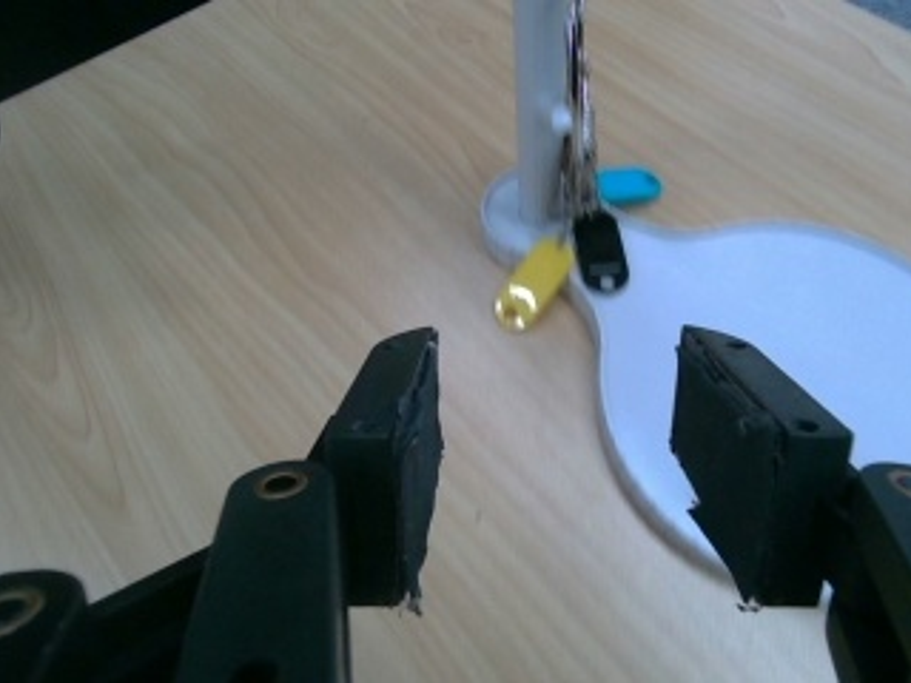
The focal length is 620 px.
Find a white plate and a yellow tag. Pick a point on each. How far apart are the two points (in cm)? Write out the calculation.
White plate: pixel (869, 371), depth ≈ 25.5 cm
Yellow tag: pixel (536, 286), depth ≈ 28.4 cm
Gap in the image plane ≈ 14.2 cm
Depth gap = 28.4 - 25.5 = 2.9 cm
Total distance = √(gap in the image plane² + depth gap²) = √(14.2² + 2.9²) = 14.5 cm
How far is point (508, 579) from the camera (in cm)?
23.4
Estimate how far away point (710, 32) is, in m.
0.386
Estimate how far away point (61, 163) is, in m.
0.361
